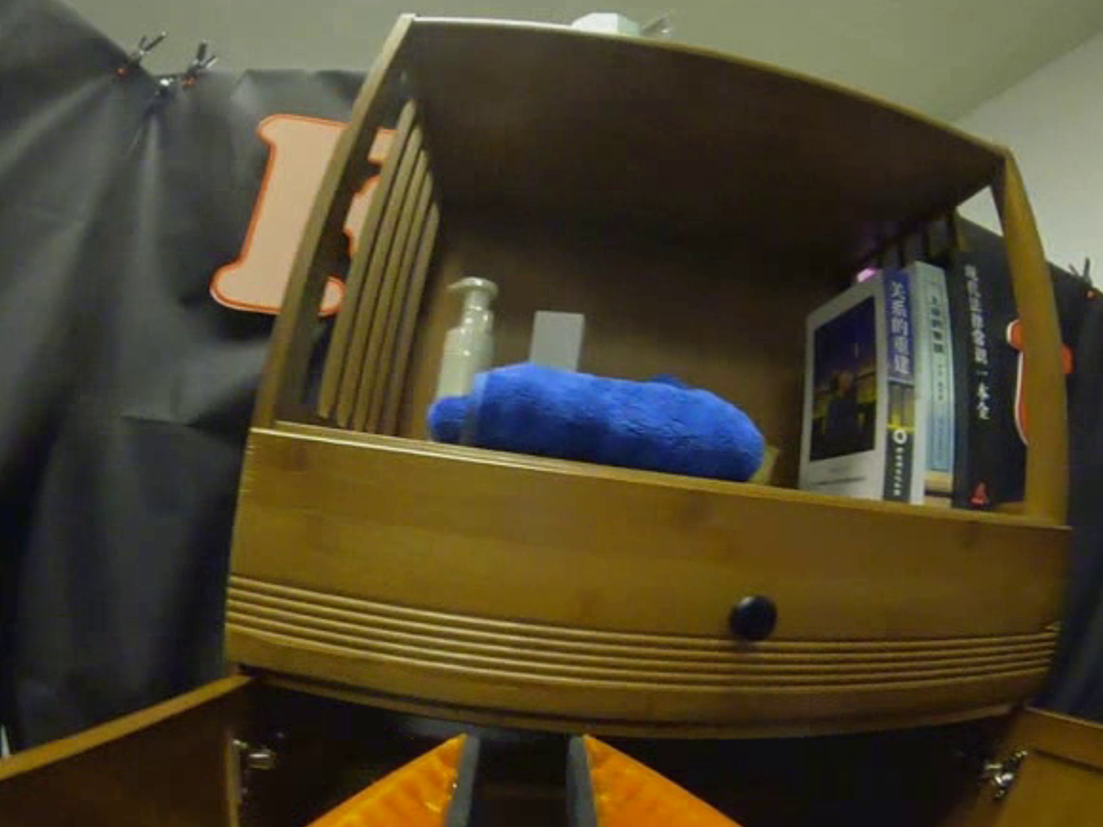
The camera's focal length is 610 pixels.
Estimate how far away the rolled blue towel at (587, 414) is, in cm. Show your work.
Physical span ≈ 17.8 cm
Opposite edges: (444, 396), (762, 437)
Span in pixels = √((762 - 444)² + (437 - 396)²) = 321 px
Distance from the camera = focal length · physical span / span in pixels = 610 · 17.8 / 321 = 33.8 cm
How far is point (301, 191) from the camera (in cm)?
67.6
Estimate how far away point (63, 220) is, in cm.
51.4
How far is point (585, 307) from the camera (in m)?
0.681
